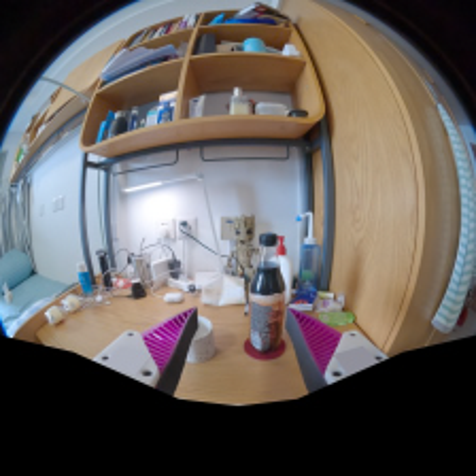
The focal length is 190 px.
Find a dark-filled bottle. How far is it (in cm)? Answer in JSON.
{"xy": [266, 292], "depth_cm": 28.8}
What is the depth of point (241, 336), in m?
0.377
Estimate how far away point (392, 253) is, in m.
0.264
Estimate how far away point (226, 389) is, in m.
0.229
